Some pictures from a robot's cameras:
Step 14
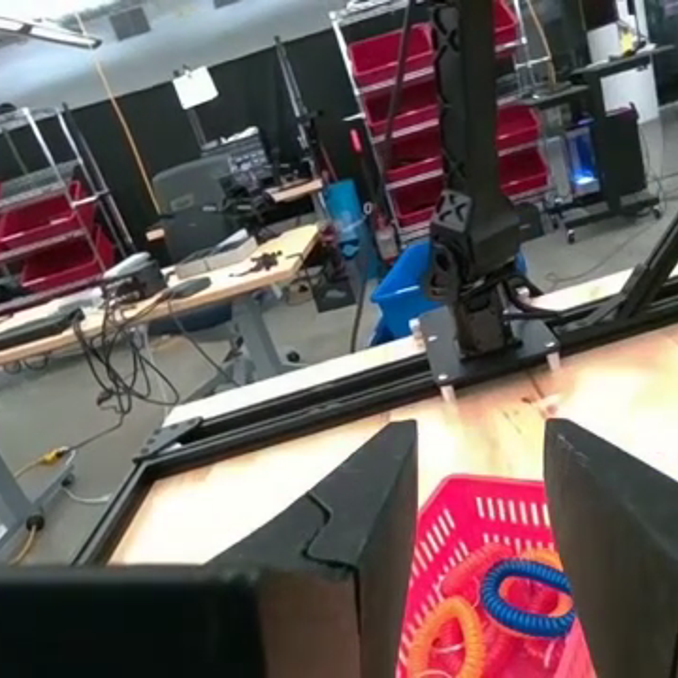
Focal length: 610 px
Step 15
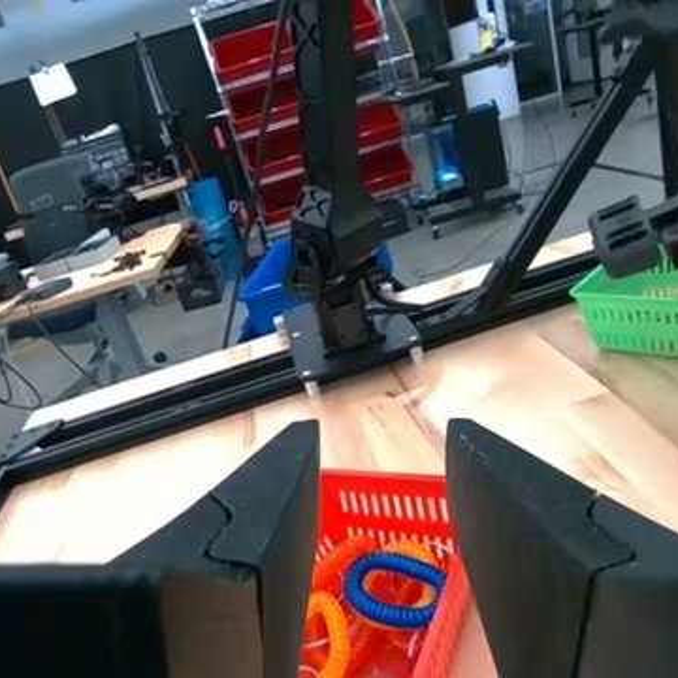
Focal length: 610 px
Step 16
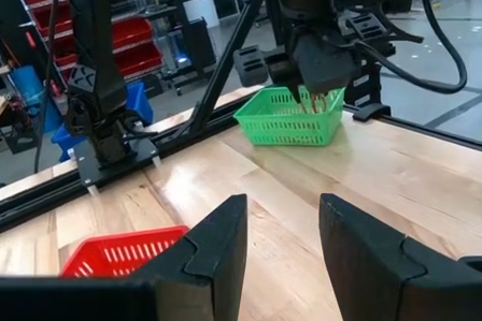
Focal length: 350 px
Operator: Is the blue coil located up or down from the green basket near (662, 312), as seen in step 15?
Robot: down
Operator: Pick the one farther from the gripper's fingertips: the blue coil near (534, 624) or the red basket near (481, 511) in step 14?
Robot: the red basket
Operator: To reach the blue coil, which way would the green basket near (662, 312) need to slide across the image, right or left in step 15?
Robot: left
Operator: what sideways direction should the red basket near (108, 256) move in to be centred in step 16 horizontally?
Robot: right
